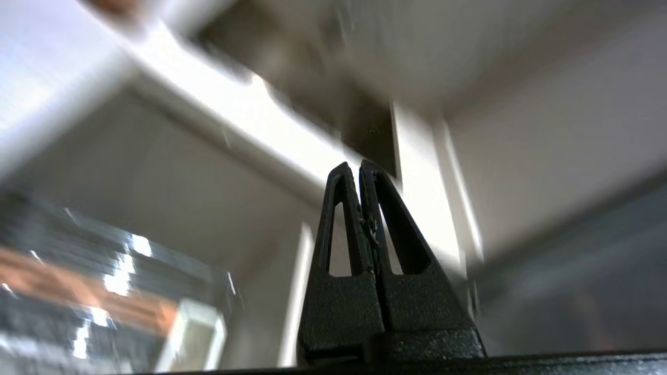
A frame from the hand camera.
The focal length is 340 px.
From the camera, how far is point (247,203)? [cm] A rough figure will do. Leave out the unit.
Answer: 64
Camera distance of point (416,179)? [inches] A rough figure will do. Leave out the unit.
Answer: 29
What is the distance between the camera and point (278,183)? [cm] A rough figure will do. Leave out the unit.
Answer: 60
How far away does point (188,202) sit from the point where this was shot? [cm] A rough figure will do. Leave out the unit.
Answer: 64
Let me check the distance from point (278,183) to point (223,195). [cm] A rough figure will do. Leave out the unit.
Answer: 11
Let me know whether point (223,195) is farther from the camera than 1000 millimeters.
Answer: Nope
